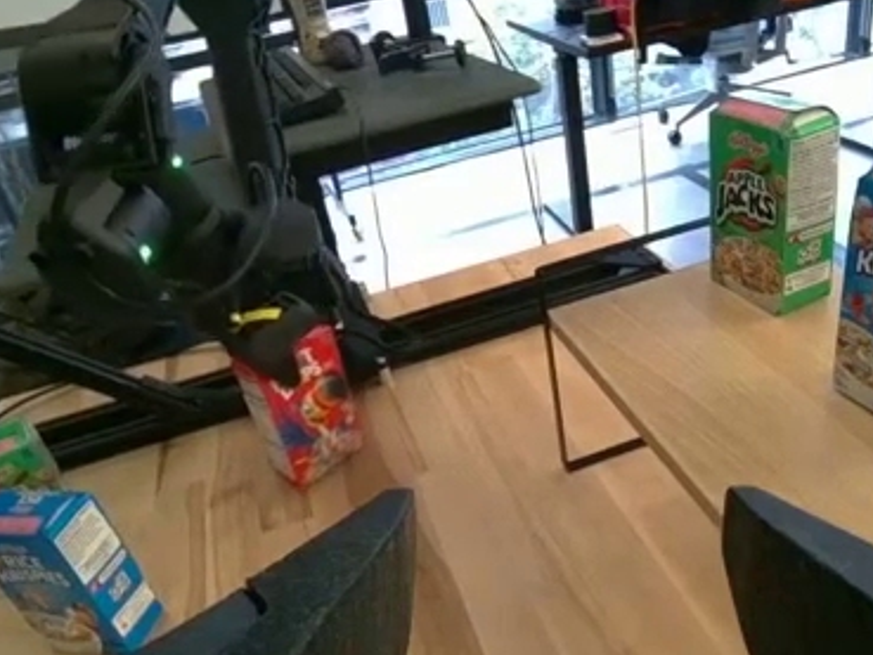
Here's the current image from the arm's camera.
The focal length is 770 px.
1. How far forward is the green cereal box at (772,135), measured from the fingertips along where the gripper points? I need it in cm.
36.5 centimeters
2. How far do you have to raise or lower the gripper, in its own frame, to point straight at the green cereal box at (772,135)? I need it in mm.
36 millimeters up
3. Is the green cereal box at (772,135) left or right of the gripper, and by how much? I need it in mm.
140 millimeters to the right
